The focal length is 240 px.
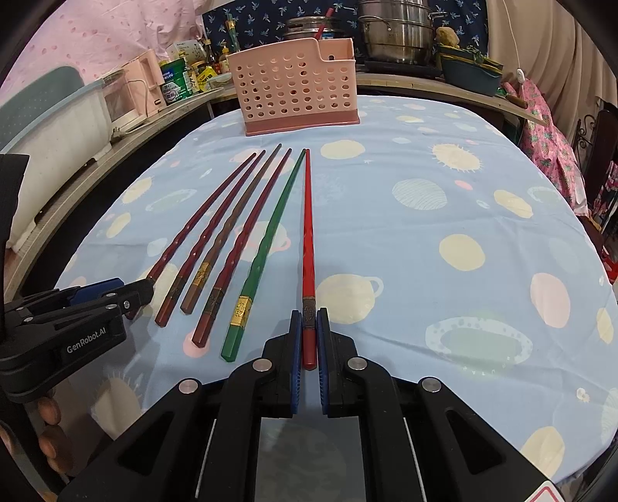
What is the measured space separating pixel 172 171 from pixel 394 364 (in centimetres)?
37.3

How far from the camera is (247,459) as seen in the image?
0.037 m

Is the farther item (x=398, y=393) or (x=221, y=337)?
(x=221, y=337)

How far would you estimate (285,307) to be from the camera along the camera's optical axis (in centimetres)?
13.6

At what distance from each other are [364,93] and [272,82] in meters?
0.390

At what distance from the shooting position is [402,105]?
387mm

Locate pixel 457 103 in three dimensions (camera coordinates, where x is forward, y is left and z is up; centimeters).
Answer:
(48.9, -42.7, 45.4)

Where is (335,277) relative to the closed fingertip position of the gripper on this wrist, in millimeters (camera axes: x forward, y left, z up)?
(17, -14, 25)

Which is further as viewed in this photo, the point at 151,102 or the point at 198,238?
the point at 151,102

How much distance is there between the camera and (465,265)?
13.5cm

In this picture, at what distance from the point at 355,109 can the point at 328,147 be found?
0.110 m

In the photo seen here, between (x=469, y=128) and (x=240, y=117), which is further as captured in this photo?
(x=240, y=117)

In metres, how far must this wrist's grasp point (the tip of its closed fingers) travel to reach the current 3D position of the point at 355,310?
0.025

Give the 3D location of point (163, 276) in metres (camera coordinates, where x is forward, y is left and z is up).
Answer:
(0.166, 0.119, -0.014)

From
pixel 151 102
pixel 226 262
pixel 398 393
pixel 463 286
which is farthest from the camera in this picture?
pixel 151 102

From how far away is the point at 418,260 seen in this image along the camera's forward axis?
0.144 metres

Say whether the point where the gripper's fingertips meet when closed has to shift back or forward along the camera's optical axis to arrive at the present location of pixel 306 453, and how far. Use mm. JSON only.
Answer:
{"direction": "back", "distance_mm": 47}

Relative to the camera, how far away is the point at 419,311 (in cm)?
12.2

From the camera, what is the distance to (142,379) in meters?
0.111

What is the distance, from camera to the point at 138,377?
112 millimetres

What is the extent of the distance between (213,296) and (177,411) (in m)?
0.099

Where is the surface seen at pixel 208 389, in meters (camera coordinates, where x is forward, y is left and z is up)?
(0.064, 0.033, -0.042)

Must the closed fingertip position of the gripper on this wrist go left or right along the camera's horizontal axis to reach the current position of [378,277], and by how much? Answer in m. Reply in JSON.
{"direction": "right", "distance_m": 0.040}

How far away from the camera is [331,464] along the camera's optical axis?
0.077 m

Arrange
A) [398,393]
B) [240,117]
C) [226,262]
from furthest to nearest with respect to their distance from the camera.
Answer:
1. [240,117]
2. [226,262]
3. [398,393]

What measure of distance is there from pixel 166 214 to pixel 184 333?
0.505ft

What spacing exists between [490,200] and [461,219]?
54 mm
